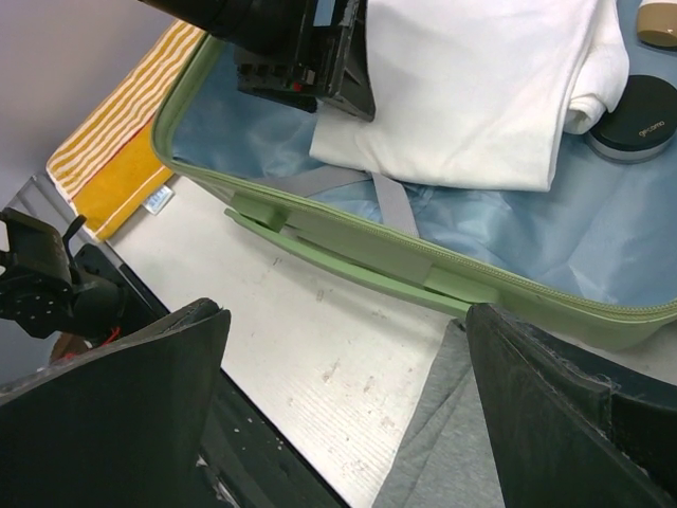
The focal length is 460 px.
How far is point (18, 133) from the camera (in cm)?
60.2
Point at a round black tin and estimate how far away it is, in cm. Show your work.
Location: (640, 118)
Opposite edges: (618, 151), (668, 83)
Apparent size = sqrt((668 - 618)^2 + (151 - 83)^2) = 84 px
True size: about 6.1 cm
Depth = focal length * true size / apparent size = 460 * 6.1 / 84 = 33.4 cm
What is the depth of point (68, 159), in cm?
58.7
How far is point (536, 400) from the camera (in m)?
0.096
